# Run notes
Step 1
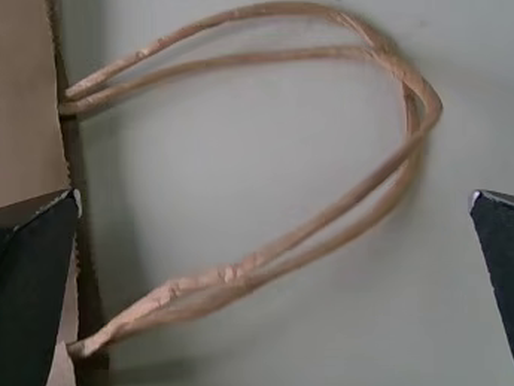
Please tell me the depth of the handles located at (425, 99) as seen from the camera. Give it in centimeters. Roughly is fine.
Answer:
13 cm
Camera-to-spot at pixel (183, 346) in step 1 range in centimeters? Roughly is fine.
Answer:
12 cm
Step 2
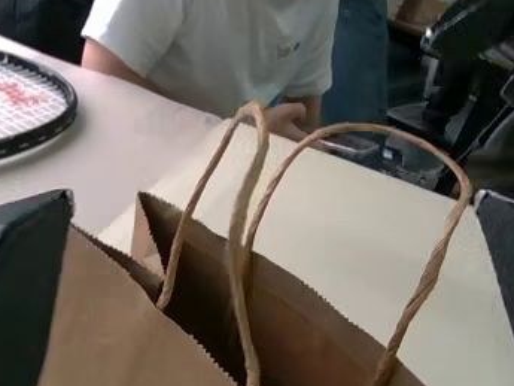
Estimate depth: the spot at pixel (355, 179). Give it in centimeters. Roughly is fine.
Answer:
70 cm
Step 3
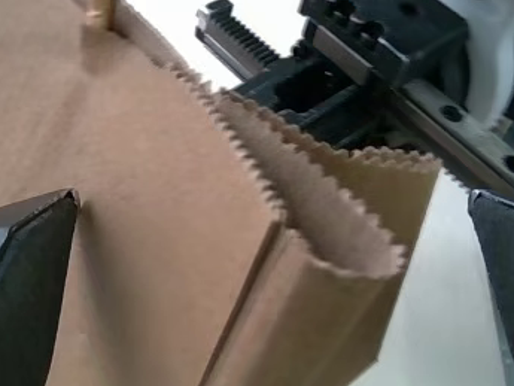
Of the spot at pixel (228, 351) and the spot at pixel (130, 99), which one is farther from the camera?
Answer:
The spot at pixel (130, 99)
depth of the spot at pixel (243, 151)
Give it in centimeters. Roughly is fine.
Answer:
9 cm
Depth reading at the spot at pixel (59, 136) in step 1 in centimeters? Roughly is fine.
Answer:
15 cm
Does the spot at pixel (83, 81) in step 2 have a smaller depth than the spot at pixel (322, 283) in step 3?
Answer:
No
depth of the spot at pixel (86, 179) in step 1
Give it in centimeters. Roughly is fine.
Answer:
15 cm
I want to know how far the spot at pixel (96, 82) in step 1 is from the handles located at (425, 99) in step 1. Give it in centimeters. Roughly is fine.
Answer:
8 cm
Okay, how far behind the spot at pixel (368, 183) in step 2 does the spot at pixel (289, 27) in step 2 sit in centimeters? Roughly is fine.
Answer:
23 cm
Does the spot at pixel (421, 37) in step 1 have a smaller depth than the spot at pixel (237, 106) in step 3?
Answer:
No
